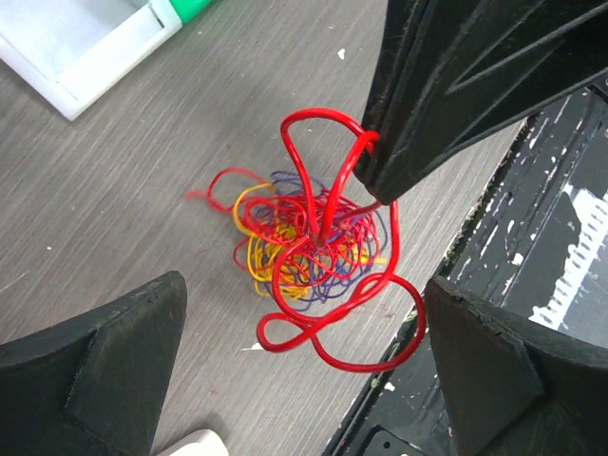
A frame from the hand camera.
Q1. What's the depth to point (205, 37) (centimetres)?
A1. 37.1 centimetres

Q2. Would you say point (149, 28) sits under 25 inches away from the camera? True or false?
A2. true

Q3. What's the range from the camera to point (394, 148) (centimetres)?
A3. 11.4 centimetres

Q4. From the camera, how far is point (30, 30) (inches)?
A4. 13.5 inches

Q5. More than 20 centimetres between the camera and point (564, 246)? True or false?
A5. true

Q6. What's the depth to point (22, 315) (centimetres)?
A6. 32.6 centimetres

